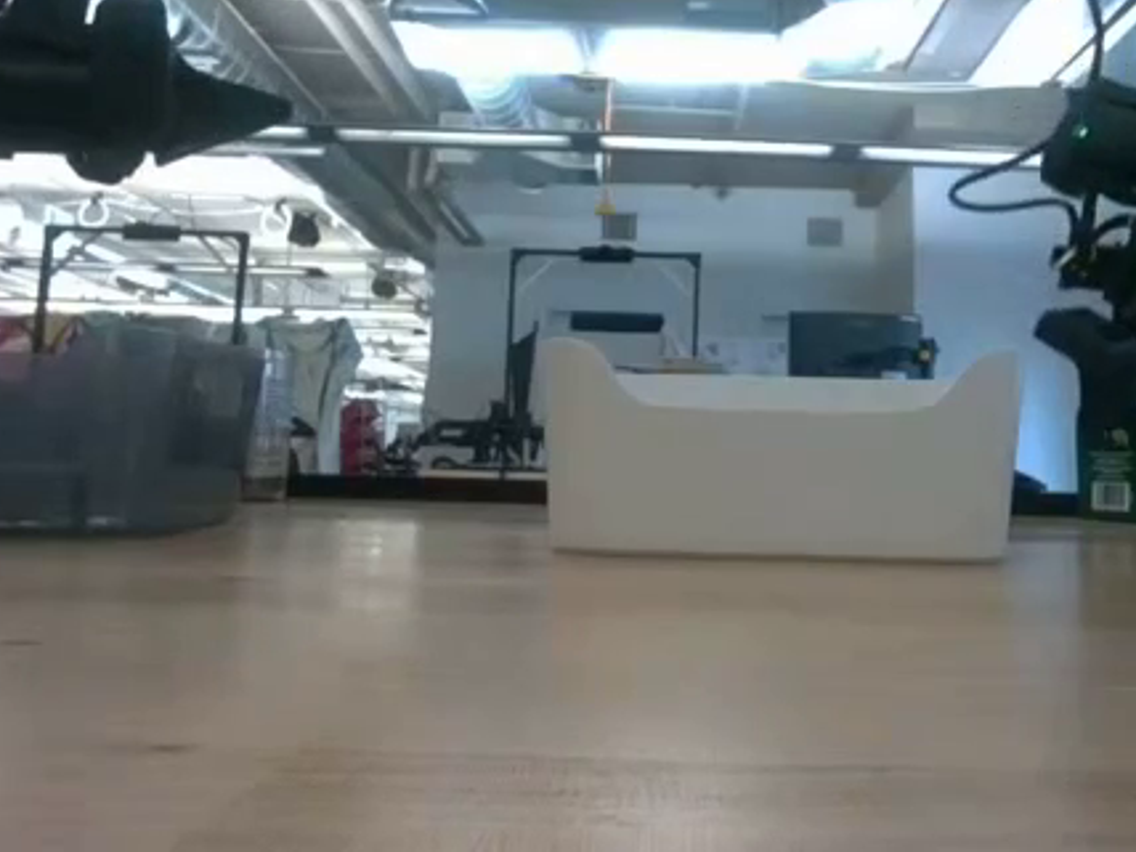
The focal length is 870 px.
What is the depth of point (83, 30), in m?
0.433
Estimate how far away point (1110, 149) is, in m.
0.542
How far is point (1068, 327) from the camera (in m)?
0.523
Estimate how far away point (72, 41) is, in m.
0.430
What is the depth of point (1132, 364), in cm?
51.7
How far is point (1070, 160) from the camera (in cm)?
56.3
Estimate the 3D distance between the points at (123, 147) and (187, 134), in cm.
4.7
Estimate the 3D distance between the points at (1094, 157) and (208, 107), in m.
0.529
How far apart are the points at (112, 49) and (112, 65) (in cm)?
0.7
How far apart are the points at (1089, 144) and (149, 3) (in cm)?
52.6
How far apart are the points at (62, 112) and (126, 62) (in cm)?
7.2
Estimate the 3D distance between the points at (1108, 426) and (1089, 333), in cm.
8.9
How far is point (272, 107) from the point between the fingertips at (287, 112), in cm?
1.4
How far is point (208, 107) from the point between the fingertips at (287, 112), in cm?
4.8
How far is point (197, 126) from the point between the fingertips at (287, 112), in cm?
5.9
